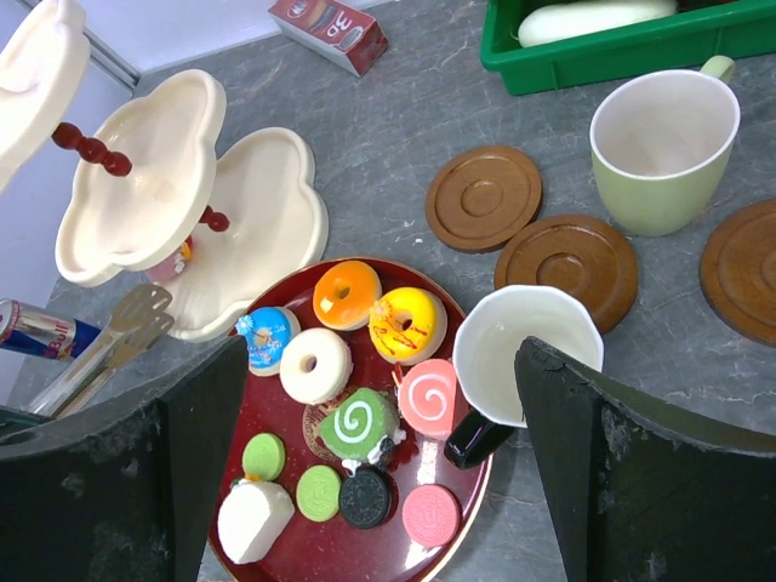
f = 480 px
The picture puts the pink sweet @ [429, 512] at a depth of 0.359 meters.
The true width of the pink sweet @ [429, 512] is 0.045 meters.
The pale green mug has a depth from the camera of 0.344 meters.
